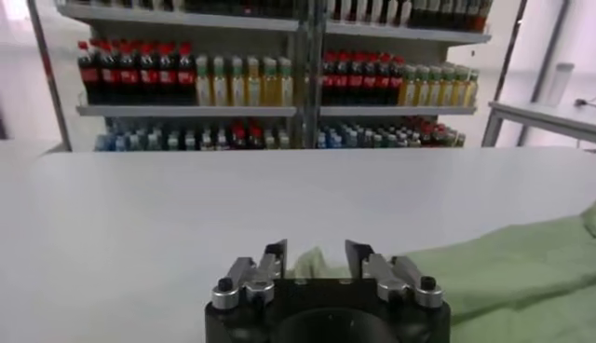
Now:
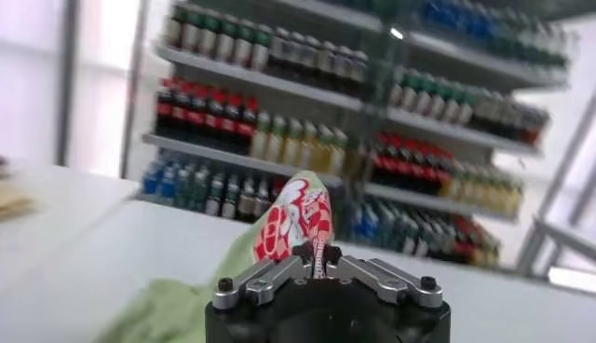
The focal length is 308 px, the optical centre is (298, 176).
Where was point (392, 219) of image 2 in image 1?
[355, 135]
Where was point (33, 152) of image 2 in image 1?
out of view
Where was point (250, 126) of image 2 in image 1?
[188, 73]
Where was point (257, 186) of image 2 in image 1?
[215, 135]
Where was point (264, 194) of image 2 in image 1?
[224, 140]
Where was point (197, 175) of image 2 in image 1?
[150, 137]
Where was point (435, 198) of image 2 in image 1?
[392, 106]
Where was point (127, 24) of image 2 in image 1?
out of view
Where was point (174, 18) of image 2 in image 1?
out of view
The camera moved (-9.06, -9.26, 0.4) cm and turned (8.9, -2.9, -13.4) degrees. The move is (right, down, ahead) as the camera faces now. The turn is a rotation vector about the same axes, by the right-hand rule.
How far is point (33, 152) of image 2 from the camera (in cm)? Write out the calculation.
Same point in image 1: out of view, so can't triangulate
Estimated depth ≈ 189.1 cm
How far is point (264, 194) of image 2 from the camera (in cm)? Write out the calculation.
Same point in image 1: (224, 140)
Lens distortion: small
Without the rotation = (224, 140) rotated by (-8.9, 2.9, 13.4) degrees = (245, 174)
Parallax in y = 174 - 194 = -20 px
Pixels from centre = 174 - 176 = -2 px
Depth = (focal length × move down - pixels from centre × move ahead) / parallax = (308 × (-9.26) - (-2) × 0.4) / (-20) = (-2852.08 - (-0.8)) / (-20) = -2851.28 / (-20) = 142.6 cm
